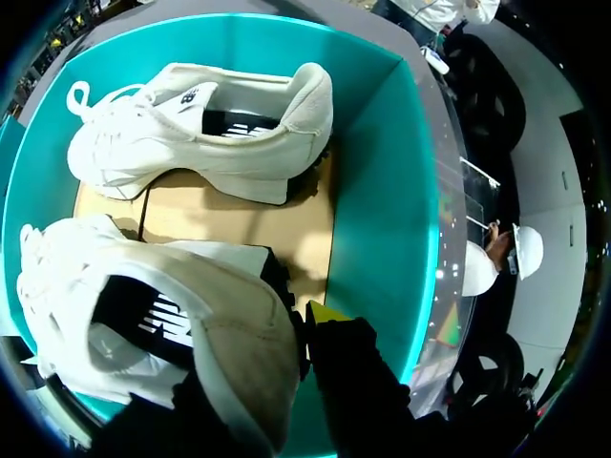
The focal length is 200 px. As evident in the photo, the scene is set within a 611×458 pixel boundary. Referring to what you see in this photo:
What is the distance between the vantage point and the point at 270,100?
14.3 cm

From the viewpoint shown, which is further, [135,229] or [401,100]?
[135,229]

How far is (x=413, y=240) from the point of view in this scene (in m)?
0.099

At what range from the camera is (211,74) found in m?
0.109

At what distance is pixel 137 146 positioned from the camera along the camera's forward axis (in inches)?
3.84

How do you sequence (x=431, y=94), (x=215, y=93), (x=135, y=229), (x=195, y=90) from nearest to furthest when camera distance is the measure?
(x=195, y=90) → (x=215, y=93) → (x=135, y=229) → (x=431, y=94)

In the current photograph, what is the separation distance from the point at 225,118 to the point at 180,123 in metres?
0.072

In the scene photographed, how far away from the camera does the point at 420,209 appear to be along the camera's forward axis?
0.317 feet

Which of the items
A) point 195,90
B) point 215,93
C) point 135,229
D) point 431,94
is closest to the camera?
point 195,90

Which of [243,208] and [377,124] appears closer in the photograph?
[377,124]

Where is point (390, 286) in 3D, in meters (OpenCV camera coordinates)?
(0.056, 0.036, 0.111)

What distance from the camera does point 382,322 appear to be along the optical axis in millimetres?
110

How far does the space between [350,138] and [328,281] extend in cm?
15.7

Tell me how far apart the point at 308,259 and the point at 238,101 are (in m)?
0.169

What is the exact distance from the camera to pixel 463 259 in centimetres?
27.6

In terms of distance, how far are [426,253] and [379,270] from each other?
0.140ft

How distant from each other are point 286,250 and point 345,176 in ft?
0.326

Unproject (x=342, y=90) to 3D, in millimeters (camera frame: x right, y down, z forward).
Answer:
(40, -127, 151)

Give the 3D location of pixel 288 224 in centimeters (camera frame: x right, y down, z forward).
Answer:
(-1.0, -0.4, 20.8)

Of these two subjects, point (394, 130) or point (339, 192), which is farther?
point (339, 192)

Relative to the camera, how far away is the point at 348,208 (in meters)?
0.189

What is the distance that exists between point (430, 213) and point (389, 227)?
0.035 meters

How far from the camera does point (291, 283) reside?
0.202m
